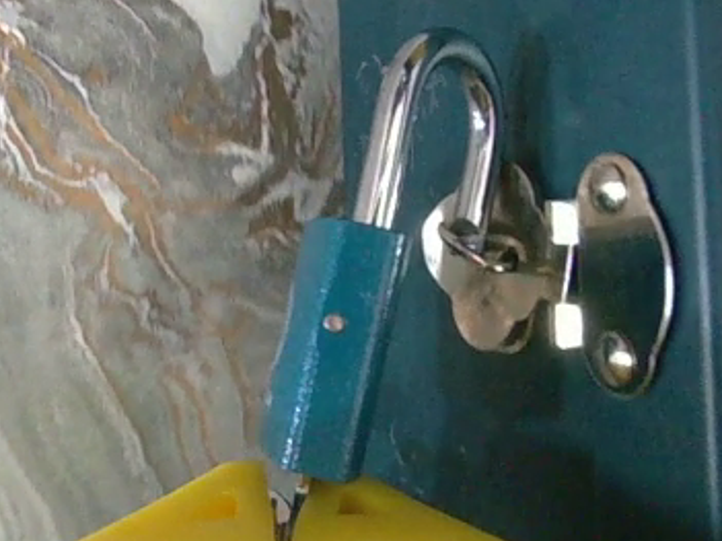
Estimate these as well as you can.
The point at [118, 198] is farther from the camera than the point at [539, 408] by 3.0 centimeters.
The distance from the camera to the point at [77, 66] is 11.5 centimeters.
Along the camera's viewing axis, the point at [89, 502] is 11.8 centimeters out.
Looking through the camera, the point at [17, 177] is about 11.2 centimeters away.
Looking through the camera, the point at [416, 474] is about 11.1 centimeters away.
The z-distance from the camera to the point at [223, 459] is 12.7 centimeters.
